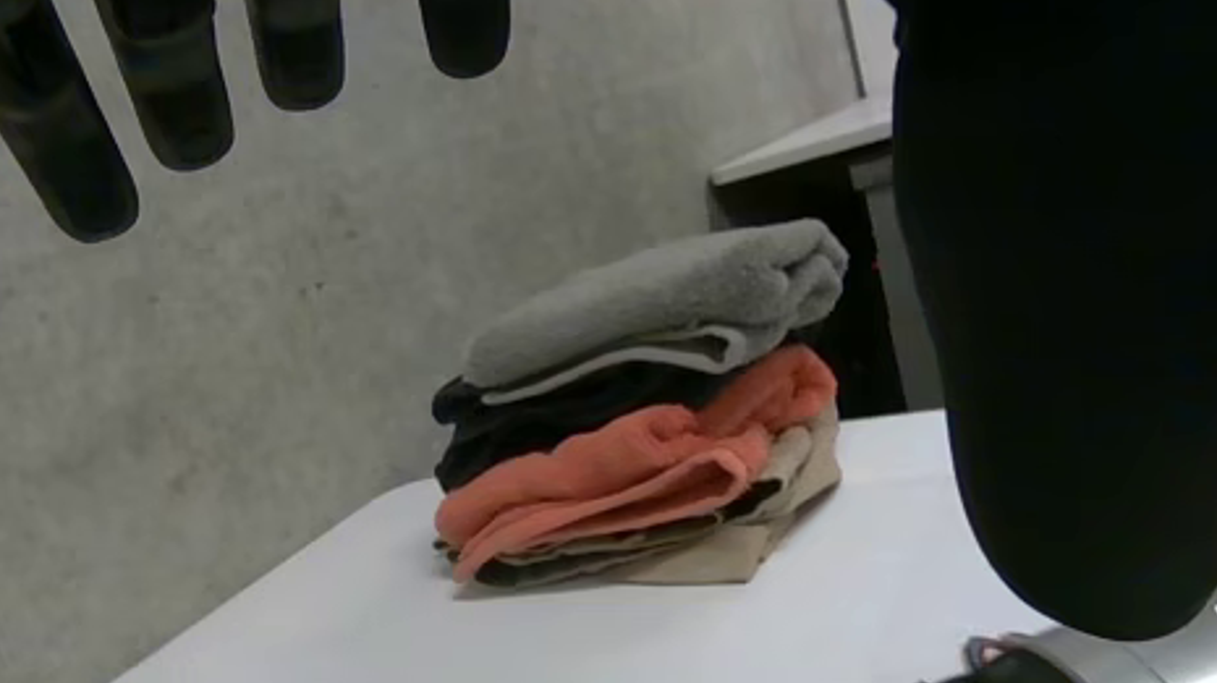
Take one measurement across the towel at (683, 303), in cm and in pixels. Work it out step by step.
True size ≈ 21.7 cm
Opposite edges: (481, 332), (841, 281)
Size in pixels = √((841 − 481)² + (332 − 281)²) = 364 px
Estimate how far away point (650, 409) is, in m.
0.572
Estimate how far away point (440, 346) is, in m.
1.120
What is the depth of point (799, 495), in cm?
60.3
